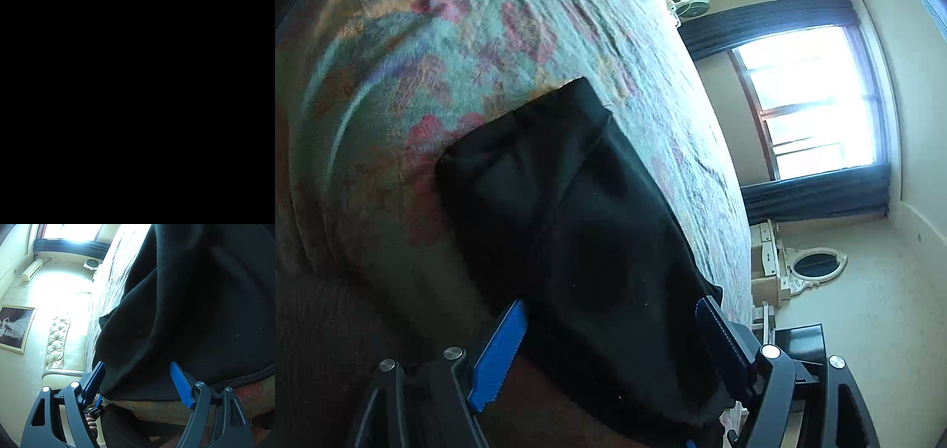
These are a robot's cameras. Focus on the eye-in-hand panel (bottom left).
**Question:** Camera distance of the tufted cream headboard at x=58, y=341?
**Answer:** About 1175 millimetres

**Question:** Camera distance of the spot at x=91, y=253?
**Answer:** About 2122 millimetres

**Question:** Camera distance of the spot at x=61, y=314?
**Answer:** About 1381 millimetres

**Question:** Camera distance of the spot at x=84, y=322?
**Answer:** About 1399 millimetres

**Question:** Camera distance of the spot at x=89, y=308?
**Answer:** About 1472 millimetres

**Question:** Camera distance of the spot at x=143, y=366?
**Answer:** About 155 millimetres

